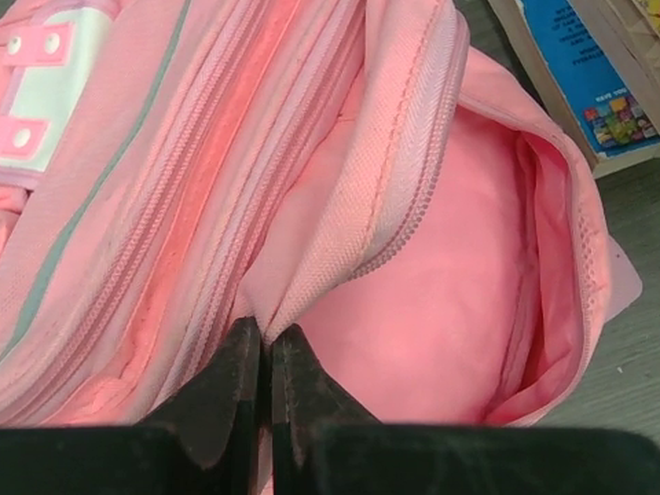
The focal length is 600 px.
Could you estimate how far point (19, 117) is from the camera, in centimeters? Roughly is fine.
Around 31 centimeters.
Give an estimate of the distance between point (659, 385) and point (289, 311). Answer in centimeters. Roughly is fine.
Around 30 centimeters.
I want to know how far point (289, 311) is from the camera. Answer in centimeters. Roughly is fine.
Around 13 centimeters.
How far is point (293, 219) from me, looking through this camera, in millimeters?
Around 147 millimeters.
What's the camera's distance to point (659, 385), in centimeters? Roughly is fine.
Around 35 centimeters.
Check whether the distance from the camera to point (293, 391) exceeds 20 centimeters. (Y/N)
N.
